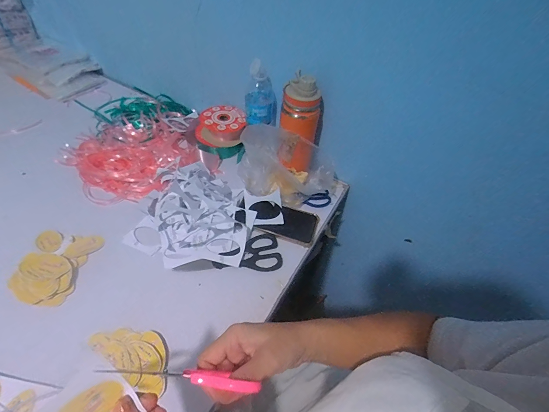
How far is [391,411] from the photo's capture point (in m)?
0.256

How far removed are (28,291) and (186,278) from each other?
24.2cm

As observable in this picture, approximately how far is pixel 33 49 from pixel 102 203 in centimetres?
72.2

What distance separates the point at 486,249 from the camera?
1.903ft

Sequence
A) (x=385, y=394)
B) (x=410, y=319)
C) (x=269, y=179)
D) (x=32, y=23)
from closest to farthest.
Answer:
(x=385, y=394), (x=410, y=319), (x=269, y=179), (x=32, y=23)

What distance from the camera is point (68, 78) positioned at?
0.863m

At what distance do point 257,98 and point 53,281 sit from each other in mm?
508

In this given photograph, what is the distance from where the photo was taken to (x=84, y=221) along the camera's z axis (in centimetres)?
58.6

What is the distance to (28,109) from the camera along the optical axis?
79.8 cm

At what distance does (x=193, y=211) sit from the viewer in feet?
1.895

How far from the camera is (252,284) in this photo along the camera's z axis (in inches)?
20.03

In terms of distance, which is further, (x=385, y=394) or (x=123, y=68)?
(x=123, y=68)

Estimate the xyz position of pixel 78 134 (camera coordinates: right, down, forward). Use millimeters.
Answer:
(-490, -179, 719)

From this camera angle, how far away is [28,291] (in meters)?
0.457

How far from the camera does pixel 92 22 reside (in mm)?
852

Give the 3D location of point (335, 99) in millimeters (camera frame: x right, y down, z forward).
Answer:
(115, -199, 537)

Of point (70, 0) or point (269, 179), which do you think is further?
point (70, 0)

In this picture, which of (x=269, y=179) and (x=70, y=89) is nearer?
(x=269, y=179)

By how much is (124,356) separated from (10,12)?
1.163 metres

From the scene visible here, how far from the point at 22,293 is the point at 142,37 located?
0.680 meters

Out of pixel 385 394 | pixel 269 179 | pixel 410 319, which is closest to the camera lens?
pixel 385 394

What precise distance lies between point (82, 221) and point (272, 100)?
1.544 ft

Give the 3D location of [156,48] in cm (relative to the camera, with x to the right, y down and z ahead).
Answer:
(-31.8, -42.4, 77.5)
